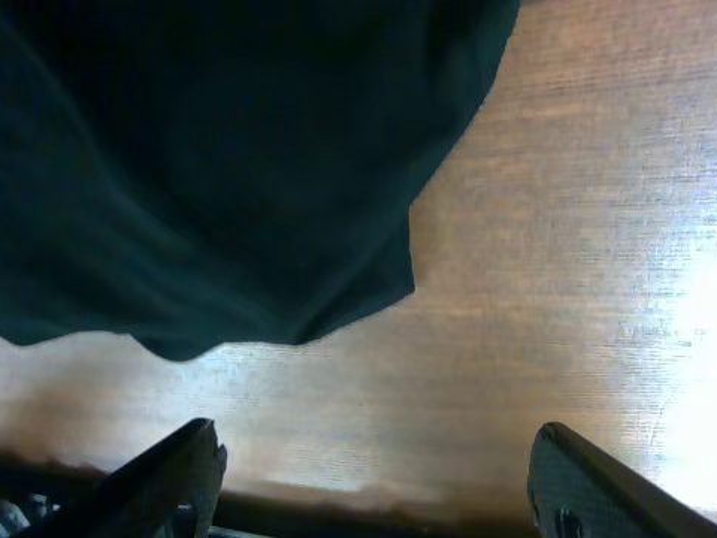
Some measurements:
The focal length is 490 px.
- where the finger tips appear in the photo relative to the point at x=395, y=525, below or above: Above.
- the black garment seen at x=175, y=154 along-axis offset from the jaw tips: 112 millimeters.
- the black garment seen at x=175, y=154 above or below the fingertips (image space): Above.
